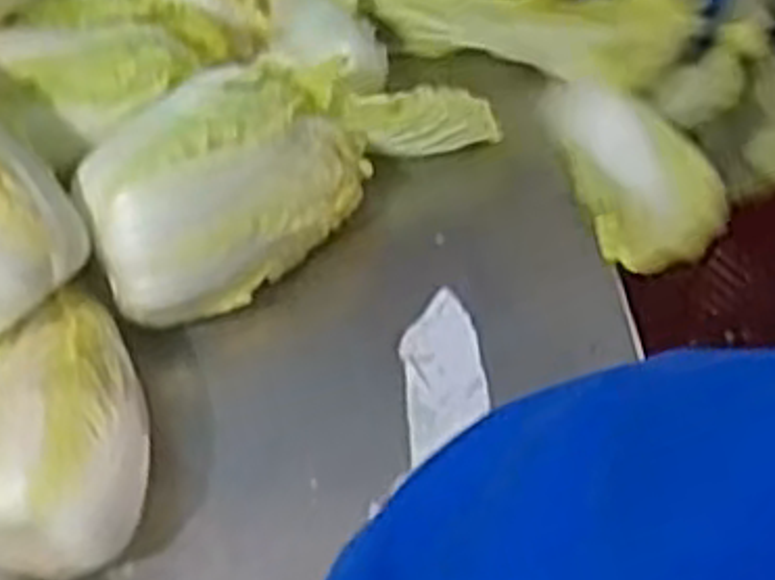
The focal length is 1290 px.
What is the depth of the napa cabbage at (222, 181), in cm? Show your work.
Edges: (115, 306), (351, 131)
Physical size ≈ 17.0 cm
Size in the image = √((351 − 115)² + (306 − 131)²) = 294 px
Depth = focal length × physical size / size in the image = 1290 × 17.0 / 294 = 74.6 cm
